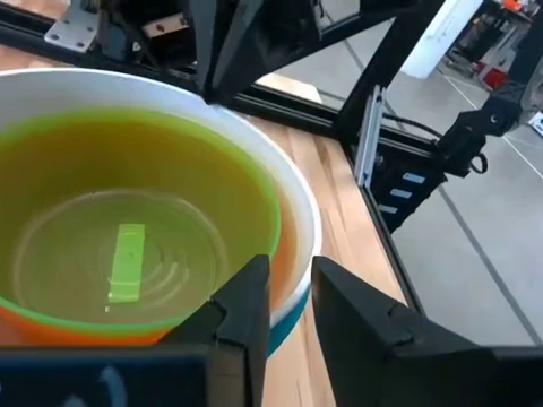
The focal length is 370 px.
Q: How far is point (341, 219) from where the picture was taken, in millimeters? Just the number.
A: 461
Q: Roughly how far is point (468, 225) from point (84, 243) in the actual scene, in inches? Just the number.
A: 104.0
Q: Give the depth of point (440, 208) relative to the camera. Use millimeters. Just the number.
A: 2436
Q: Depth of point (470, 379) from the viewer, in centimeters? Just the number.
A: 3.8
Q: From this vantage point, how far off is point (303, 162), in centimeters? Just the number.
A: 52.0
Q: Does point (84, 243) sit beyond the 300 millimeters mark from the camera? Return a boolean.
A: false
